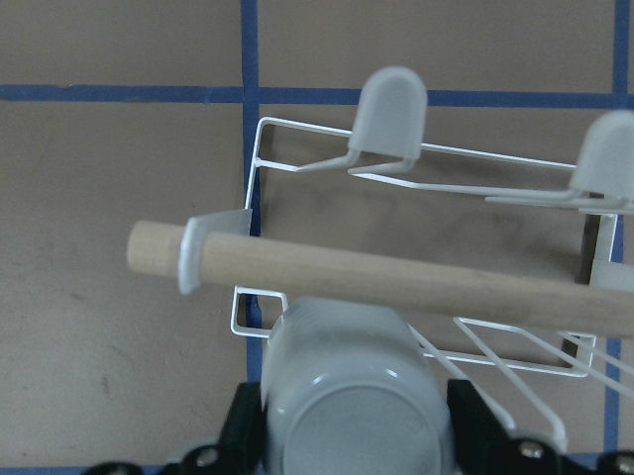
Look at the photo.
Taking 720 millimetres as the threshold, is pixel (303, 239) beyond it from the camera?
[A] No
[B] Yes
A

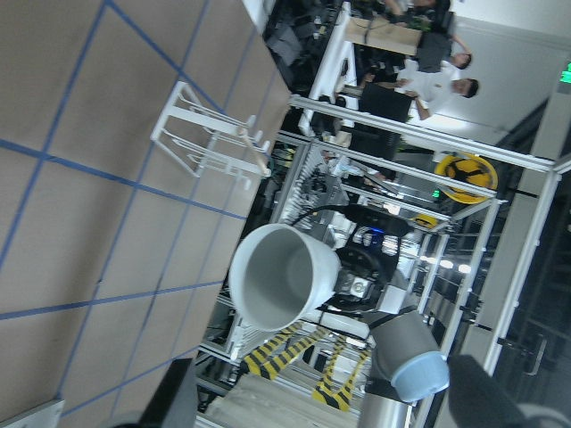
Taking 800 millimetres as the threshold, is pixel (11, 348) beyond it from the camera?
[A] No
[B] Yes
A

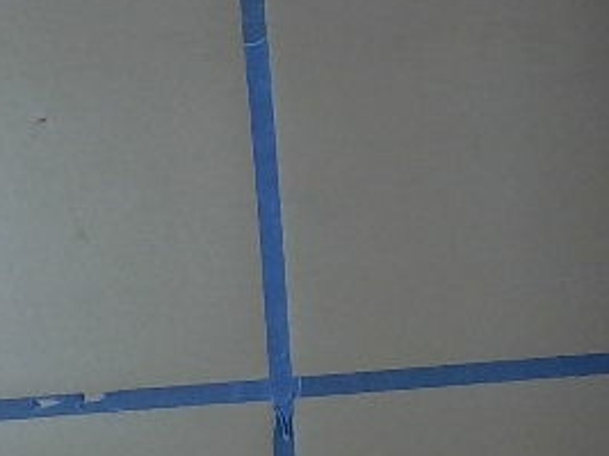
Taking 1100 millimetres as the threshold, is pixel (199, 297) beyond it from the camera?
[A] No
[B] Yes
A

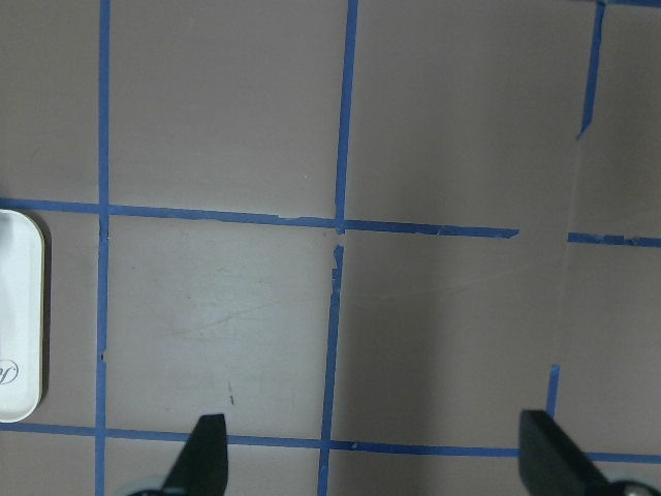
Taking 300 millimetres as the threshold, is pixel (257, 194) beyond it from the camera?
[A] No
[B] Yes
B

